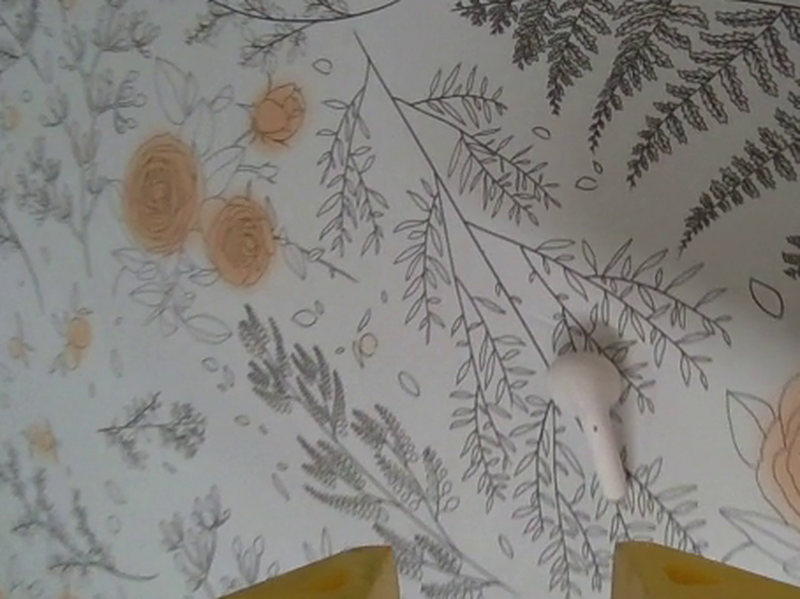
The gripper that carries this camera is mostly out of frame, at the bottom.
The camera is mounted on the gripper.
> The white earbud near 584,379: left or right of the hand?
For alignment with the white earbud near 584,379, the direction of travel is right.
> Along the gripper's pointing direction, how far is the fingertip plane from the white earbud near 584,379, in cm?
Moving straight along its axis, the tool tip reaches the level of the white earbud near 584,379 after 6.2 cm.
